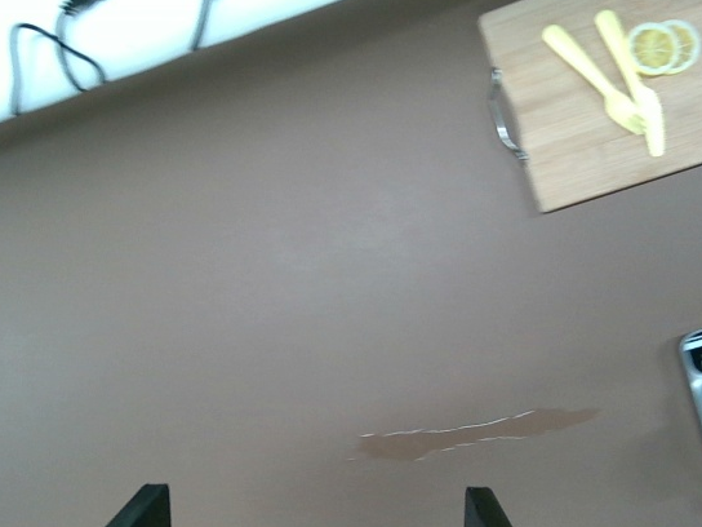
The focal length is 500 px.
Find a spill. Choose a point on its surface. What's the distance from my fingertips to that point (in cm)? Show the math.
Where the fingertips would meet: at (319, 498), depth: about 16.4 cm
Spill: at (405, 444), depth: about 59.9 cm
Forward = object depth - fingertip depth = 59.9 - 16.4 = 43.5 cm
Right of the fingertips: about 7.6 cm
Down from the fingertips: about 10.0 cm
Distance = sqrt(forward^2 + right^2 + down^2) = sqrt(43.5^2 + 7.6^2 + 10.0^2) = 45.3 cm
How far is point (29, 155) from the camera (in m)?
0.64
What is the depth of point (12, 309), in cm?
64.6
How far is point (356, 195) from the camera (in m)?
0.60
